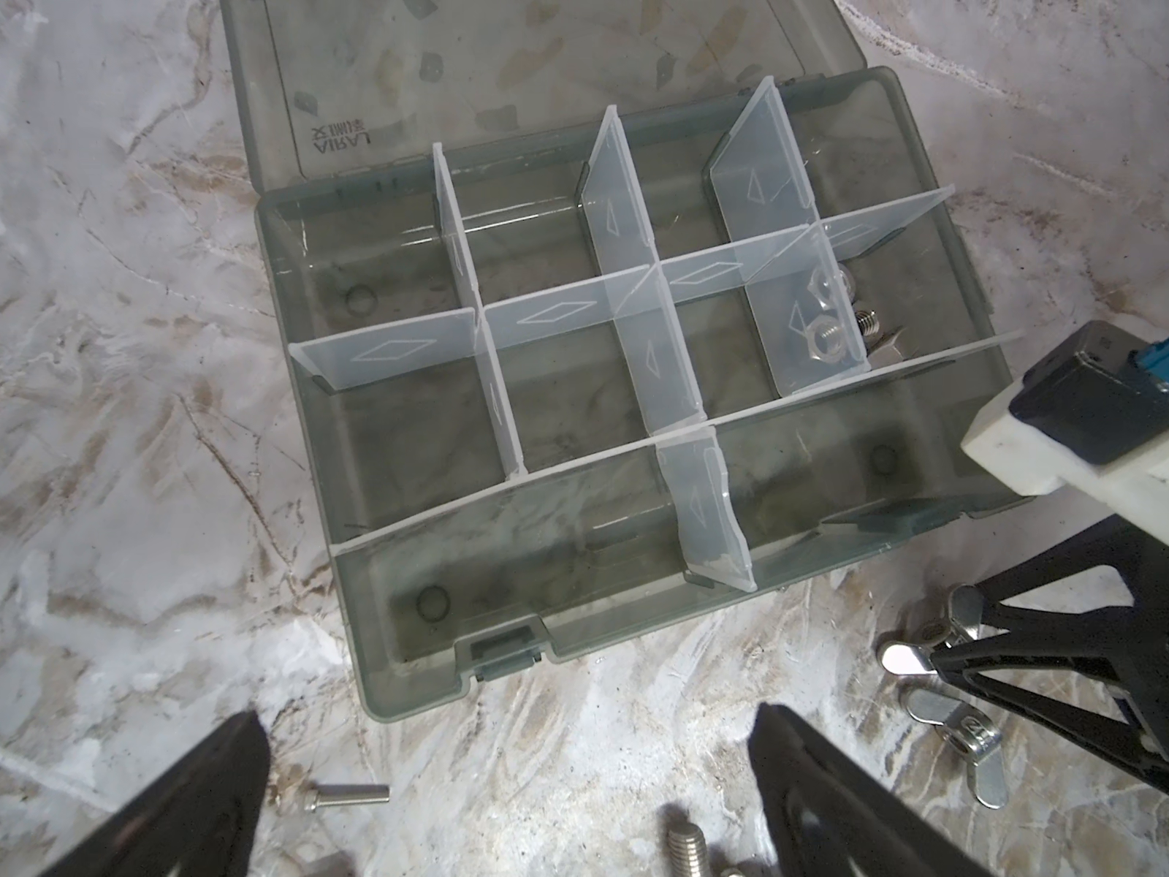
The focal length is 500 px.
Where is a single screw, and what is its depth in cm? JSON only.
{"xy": [343, 795], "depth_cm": 21.5}
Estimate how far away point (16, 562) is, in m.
0.22
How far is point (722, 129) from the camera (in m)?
0.24
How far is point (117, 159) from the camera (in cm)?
24.4
